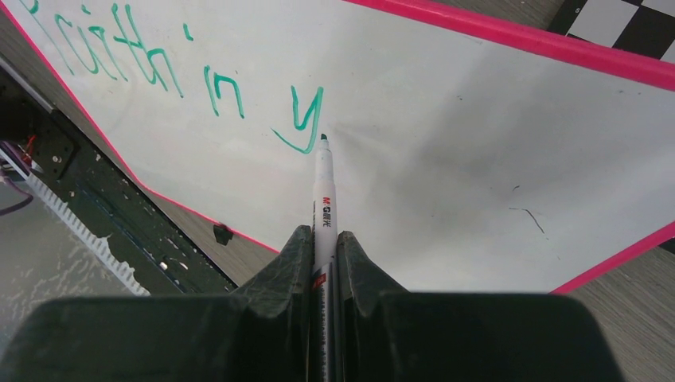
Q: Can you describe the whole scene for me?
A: A dark two-fingered gripper holds a white marker over a white board with a pink border, where green handwriting runs across the upper left. The board rests on a grey wood-grain surface, with part of a black-and-white checkered pattern at the top right. Some dark equipment and wires can be seen along the left side.
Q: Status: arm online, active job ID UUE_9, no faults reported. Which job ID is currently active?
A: UUE_9
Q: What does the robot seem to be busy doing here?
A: It seems to be writing green letters on a white board.
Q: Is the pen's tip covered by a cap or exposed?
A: The pen's tip is exposed, with no cap over it.
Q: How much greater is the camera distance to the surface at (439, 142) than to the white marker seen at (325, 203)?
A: 0.9 inches
